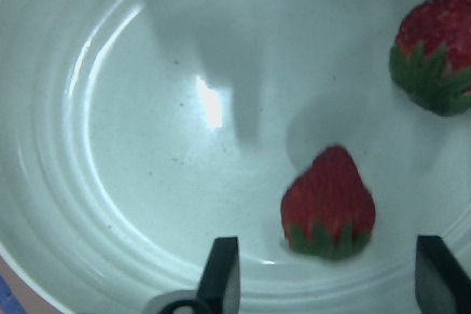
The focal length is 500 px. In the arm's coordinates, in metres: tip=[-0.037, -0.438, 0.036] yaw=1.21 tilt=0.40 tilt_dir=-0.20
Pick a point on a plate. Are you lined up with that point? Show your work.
Plate: at (102, 96)
Where the gripper would land: (324, 228)
Error right in the image ≈ -0.069 m
Error up in the image ≈ 0.044 m
Image right, in the arm's axes = (cos(yaw), sin(yaw)) = (cos(1.21), sin(1.21)) = (0.353, 0.936)
Image up, in the arm's axes = (-sin(yaw), cos(yaw)) = (-0.936, 0.353)
Move = error right × image right + error up × image up = -0.069 × (0.353, 0.936) + 0.044 × (-0.936, 0.353) = (-0.066, -0.049) m
Goal = tip + move = (-0.037, -0.438) + (-0.066, -0.049) = (-0.103, -0.487) m
Length of the move = √((-0.066)² + (-0.049)²) = 0.082 m
Lined up (within 0.02 m)? 0.082 ≥ 0.02, so no
